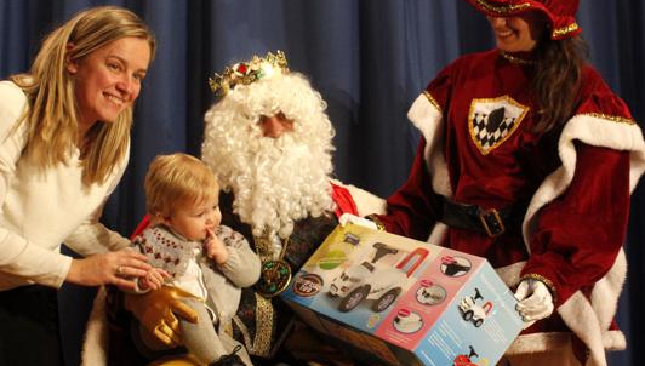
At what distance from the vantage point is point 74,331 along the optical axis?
279cm

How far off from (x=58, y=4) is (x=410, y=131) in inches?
49.5

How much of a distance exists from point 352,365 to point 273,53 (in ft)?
3.70

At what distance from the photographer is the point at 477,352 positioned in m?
1.90

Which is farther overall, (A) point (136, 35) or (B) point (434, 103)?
(B) point (434, 103)

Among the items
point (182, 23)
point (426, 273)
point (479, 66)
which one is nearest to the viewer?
point (426, 273)

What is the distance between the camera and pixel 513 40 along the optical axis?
2.31m

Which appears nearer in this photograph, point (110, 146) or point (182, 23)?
point (110, 146)

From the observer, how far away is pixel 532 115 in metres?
2.28

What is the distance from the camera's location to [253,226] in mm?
2465

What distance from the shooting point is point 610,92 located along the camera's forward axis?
2.29m

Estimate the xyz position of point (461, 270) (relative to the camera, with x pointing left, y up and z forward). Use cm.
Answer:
(-32, -20, 196)

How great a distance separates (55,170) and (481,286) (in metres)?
1.05

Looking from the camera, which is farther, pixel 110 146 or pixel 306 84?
pixel 306 84

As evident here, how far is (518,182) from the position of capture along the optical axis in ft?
7.58

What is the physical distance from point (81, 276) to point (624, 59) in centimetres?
203

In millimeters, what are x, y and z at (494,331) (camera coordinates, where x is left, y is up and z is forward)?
(-389, -337, 1936)

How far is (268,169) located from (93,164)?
1.87ft

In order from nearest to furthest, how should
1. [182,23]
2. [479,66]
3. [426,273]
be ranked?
[426,273] → [479,66] → [182,23]

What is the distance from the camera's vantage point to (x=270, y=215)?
2474mm

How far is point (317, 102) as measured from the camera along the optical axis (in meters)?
2.68

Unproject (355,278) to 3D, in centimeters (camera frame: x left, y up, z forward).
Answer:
(-8, -24, 212)

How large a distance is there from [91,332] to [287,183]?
692mm
